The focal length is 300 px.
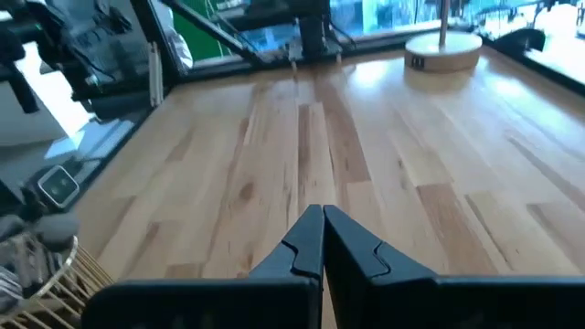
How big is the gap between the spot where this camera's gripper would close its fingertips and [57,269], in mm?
187

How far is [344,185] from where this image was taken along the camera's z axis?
35.3cm

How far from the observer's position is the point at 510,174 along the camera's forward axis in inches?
12.63

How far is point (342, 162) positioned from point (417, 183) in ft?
0.317

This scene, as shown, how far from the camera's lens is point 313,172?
38.1 centimetres

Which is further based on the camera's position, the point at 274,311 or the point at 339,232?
the point at 339,232

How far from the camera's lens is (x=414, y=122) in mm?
434

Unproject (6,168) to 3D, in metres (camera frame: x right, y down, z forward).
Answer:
(-2.461, 0.028, 2.479)

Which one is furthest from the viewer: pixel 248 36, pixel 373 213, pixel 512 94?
pixel 248 36

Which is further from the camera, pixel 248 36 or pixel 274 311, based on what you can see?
pixel 248 36

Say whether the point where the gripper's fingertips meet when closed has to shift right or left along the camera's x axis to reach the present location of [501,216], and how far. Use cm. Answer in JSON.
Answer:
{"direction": "right", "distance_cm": 18.5}

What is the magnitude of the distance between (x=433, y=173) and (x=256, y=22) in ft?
3.129

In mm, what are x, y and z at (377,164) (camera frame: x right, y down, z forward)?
(102, -2, 373)

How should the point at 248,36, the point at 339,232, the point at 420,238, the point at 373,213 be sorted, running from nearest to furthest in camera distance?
the point at 339,232 < the point at 420,238 < the point at 373,213 < the point at 248,36

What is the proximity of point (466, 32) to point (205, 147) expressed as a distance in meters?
0.622

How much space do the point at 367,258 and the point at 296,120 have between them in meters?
0.444

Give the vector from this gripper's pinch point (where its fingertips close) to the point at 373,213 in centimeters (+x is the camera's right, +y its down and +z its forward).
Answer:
(6.9, 3.2, 20.1)

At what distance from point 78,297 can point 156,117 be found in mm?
472

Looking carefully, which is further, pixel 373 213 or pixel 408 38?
pixel 408 38

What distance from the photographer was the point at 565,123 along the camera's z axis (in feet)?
1.224

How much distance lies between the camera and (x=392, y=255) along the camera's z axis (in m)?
0.068

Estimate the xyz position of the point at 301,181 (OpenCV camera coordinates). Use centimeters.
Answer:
(0.5, 2.0, 37.0)

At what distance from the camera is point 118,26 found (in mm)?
888

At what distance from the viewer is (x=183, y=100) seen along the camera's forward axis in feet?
2.184

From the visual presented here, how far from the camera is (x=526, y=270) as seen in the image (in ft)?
0.773

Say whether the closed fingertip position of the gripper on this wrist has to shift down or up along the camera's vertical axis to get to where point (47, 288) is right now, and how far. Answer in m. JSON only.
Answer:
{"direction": "down", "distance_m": 0.056}

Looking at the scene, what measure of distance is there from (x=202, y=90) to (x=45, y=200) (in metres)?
0.397
